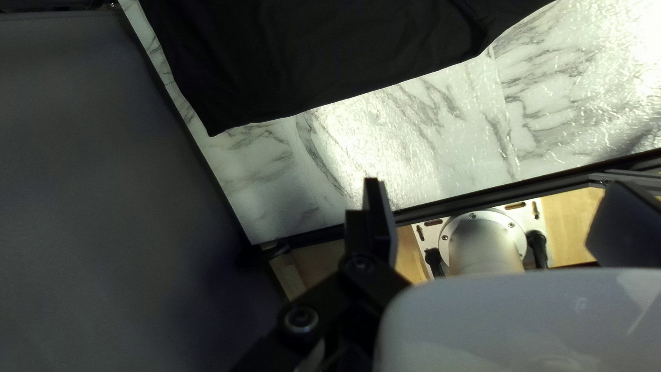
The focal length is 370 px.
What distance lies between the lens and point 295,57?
1.696ft

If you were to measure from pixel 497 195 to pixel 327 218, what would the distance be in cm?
26.4

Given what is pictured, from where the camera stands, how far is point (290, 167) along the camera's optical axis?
601 mm

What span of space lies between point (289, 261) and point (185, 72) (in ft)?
1.206

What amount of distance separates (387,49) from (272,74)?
0.166 meters

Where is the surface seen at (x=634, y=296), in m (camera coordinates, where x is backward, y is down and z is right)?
(-0.071, 0.020, 0.058)

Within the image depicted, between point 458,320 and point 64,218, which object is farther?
point 64,218

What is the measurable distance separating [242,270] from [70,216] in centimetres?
31.1

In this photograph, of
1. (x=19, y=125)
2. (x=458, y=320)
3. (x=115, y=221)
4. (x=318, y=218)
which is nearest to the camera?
(x=458, y=320)

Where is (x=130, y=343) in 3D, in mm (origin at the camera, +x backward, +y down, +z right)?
(-468, 187, -254)

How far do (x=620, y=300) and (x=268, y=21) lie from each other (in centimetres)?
52.2

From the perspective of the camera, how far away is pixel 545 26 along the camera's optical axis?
1.420 ft

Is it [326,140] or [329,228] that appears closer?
[326,140]

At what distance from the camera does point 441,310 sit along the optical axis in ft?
0.231

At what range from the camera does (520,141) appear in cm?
49.7

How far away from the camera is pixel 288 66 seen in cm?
52.5

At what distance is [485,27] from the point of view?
0.432 metres

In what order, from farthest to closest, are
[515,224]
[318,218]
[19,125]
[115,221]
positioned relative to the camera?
[318,218]
[515,224]
[115,221]
[19,125]

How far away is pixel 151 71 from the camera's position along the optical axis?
58.6cm

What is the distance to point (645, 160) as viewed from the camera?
0.466 m

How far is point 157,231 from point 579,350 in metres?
0.568

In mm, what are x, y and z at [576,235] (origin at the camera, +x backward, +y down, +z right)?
(-545, 59, 358)

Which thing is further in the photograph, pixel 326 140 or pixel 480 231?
pixel 326 140
